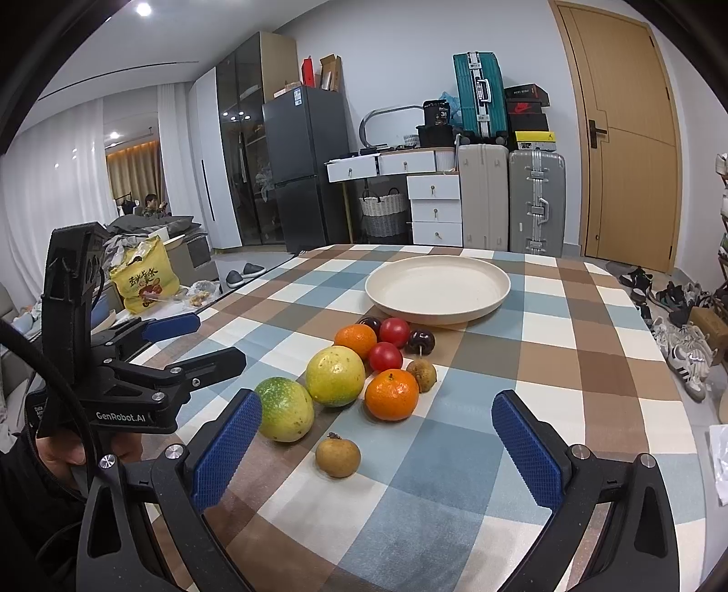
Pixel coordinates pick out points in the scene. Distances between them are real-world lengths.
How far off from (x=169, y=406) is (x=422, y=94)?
90.23 inches

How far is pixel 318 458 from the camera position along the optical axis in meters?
0.157

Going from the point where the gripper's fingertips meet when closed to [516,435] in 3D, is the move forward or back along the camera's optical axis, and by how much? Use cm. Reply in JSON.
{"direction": "back", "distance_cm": 4.6}

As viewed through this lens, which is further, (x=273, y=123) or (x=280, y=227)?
(x=280, y=227)

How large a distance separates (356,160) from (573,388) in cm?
186.6

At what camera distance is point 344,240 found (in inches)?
87.34

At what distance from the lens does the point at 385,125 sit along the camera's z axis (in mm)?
1850

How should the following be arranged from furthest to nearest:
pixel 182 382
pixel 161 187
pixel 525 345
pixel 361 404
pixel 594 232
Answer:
pixel 161 187 > pixel 594 232 > pixel 525 345 > pixel 361 404 > pixel 182 382

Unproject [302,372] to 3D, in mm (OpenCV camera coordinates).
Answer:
(-76, 57, 270)

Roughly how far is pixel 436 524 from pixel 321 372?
0.435 feet

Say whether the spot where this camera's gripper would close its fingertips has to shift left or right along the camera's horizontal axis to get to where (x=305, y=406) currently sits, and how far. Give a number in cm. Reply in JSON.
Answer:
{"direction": "left", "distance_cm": 5.3}

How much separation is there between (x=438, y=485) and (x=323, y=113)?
7.739 ft

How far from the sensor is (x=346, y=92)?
1825 millimetres

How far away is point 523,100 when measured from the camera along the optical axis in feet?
3.729

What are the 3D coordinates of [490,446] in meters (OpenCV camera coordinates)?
(0.079, 0.092, 0.170)

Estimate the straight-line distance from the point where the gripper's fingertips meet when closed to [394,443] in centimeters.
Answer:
8.0

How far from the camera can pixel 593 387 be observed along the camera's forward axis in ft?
0.624

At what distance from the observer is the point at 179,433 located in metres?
0.199

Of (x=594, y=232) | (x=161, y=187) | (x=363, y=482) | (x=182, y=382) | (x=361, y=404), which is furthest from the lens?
(x=161, y=187)

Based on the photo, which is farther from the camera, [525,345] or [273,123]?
[273,123]

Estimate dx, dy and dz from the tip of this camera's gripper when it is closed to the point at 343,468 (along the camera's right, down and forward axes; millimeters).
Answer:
(-22, 58, 25)

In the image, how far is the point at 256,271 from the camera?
1.917 metres

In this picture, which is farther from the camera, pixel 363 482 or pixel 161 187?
pixel 161 187

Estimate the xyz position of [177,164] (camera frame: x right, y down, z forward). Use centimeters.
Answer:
(-242.6, -182.6, 235.4)

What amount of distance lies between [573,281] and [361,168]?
5.441ft

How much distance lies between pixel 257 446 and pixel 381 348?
136mm

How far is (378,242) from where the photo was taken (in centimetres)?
197.5
